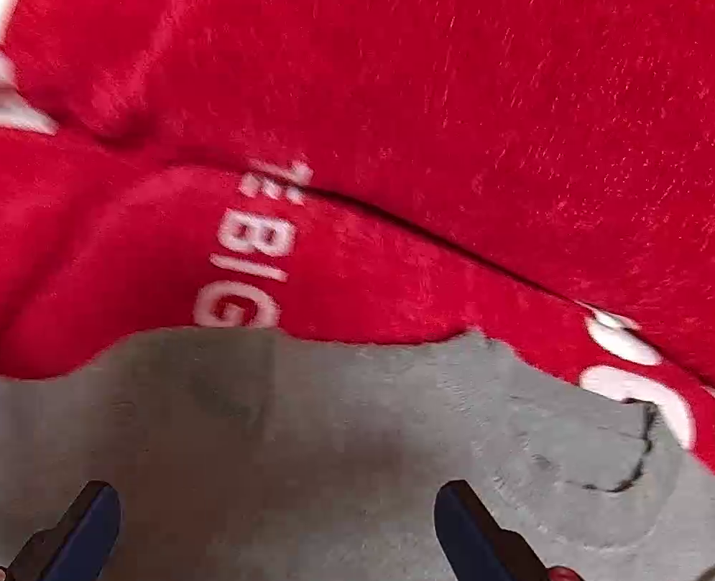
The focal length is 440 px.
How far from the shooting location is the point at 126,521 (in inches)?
4.02

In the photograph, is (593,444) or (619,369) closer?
(593,444)

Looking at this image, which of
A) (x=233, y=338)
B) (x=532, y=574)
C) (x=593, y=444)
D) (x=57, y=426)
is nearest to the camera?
(x=532, y=574)

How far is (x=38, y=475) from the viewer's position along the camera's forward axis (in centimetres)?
9.9

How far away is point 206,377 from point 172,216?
0.110m

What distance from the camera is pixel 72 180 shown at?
0.709 feet

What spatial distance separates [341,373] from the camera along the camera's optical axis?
16.0 centimetres

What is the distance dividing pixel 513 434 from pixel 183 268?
0.538 feet

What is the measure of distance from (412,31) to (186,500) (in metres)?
0.188

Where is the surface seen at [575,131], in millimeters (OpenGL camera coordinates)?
(97, 72, -169)

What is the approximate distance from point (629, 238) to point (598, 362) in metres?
0.085

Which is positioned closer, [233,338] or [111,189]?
[233,338]

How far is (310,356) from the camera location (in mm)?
159

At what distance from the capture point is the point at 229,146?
8.34 inches

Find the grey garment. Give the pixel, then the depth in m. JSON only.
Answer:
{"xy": [287, 559], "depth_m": 0.111}

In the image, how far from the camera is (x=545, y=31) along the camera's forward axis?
0.146 metres

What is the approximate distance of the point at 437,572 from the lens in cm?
12.5

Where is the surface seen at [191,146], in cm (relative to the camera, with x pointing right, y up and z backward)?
(-8.5, 8.0, -21.6)
